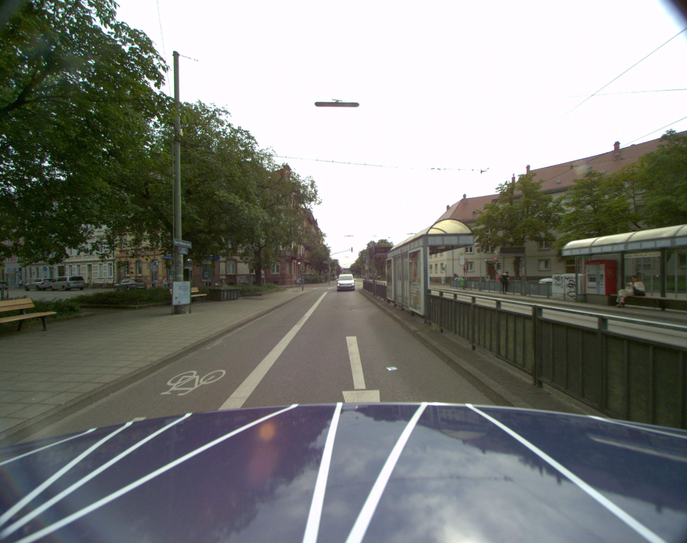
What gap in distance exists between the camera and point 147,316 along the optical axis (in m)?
9.62

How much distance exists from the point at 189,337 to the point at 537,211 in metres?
40.6

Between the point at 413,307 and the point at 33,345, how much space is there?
949cm

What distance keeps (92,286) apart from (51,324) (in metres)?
41.9

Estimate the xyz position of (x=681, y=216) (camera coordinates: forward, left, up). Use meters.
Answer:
(17.59, -23.08, 3.71)

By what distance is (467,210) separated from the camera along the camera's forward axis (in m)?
44.2

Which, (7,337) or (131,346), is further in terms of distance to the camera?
(7,337)

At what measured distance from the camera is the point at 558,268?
36162mm

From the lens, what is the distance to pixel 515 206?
32.4 m

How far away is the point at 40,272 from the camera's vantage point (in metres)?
44.8

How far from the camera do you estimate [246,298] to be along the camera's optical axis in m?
16.8

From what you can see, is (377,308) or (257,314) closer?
(257,314)

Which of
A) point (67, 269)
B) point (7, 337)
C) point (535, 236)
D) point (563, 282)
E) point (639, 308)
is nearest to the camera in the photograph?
point (7, 337)

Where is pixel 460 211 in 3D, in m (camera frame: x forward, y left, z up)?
(44.69, -20.41, 10.55)

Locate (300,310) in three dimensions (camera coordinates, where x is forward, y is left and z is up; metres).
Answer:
(12.45, 2.18, -1.98)

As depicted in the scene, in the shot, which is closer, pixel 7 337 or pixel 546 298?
pixel 7 337

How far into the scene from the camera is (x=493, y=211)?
118 ft

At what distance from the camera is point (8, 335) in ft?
20.3

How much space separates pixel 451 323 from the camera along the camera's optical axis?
5.17m

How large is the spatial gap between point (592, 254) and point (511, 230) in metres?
26.9

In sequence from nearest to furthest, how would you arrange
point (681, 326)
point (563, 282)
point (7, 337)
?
point (7, 337), point (681, 326), point (563, 282)

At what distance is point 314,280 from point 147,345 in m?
39.4

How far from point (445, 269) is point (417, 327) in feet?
129
